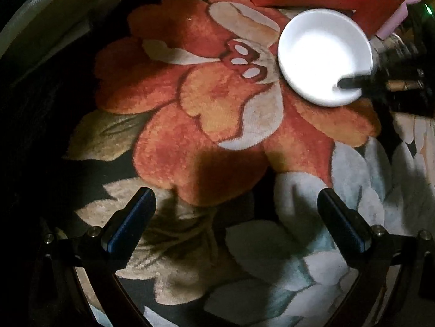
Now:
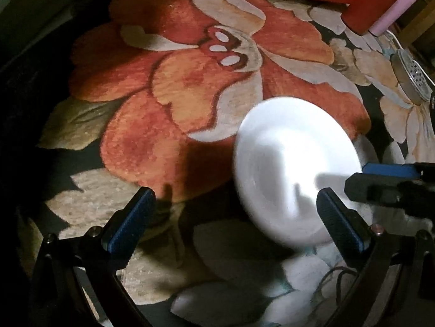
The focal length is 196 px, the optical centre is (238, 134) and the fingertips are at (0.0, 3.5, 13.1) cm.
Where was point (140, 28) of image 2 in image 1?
[162, 42]
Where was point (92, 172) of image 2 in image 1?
[126, 181]
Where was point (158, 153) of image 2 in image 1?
[190, 161]
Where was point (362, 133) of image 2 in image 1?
[373, 135]
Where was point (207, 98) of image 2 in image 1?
[233, 109]
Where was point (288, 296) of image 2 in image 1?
[310, 289]
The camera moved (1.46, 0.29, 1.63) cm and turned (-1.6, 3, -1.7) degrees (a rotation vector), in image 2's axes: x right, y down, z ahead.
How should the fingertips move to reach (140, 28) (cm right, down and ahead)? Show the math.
Same point in image 1: (162, 42)
Lens distortion: too large to triangulate
Depth ~ 18.5 cm
Right of the camera ~ -11.6 cm
Down from the camera ~ -12.6 cm
Offset = (right, down, depth) - fingertips = (-11.6, -12.6, 18.5) - (0.0, 3.5, 13.1) = (-11.6, -16.1, 5.4) cm
Would the fingertips close on that exact spot? no
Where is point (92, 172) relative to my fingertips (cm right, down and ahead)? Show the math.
Same point in image 1: (126, 181)
Lens distortion: too large to triangulate
Depth ~ 13.0 cm
Right of the camera ~ -12.5 cm
Down from the camera ~ 3.2 cm
Offset = (right, down, depth) - fingertips = (-12.5, 3.2, 13.0) - (0.0, 3.5, 13.1) = (-12.5, -0.3, -0.1) cm
Would the fingertips close on that exact spot? no
